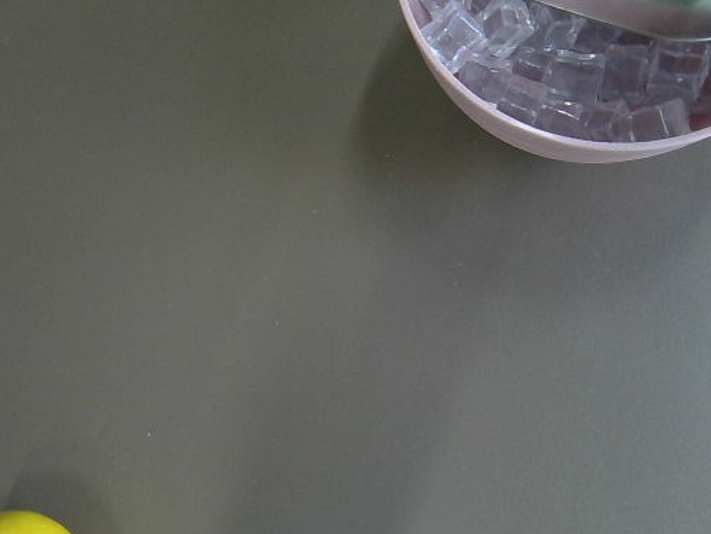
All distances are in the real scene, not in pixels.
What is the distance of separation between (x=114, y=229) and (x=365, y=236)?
0.498ft

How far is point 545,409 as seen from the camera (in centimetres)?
35.3

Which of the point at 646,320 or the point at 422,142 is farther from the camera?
the point at 422,142

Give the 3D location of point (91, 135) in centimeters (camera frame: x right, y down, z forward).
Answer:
(-16.3, -8.1, 41.2)

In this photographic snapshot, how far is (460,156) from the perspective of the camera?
0.385 m

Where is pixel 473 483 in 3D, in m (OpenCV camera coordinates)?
(0.064, 0.117, 0.350)

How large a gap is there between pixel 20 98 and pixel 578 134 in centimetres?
33.8

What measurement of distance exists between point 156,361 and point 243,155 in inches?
5.19

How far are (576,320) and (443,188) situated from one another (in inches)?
4.19

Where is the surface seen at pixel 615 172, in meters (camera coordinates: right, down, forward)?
(0.149, -0.054, 0.373)

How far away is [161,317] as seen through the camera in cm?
38.7

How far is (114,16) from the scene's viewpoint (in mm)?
426

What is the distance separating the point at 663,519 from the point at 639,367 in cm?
8.0

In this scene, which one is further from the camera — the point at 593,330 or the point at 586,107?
the point at 593,330

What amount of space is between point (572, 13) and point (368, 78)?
126mm

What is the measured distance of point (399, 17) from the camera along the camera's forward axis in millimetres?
405

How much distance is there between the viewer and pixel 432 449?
35.6 cm

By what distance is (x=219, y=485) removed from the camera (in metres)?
0.366

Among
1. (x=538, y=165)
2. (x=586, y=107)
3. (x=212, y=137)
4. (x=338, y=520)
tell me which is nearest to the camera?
(x=586, y=107)

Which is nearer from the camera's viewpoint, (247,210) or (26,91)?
(247,210)

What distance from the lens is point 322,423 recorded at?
0.366 meters

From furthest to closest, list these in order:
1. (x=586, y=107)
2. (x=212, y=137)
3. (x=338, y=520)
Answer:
(x=212, y=137), (x=338, y=520), (x=586, y=107)

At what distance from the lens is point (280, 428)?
0.368 metres
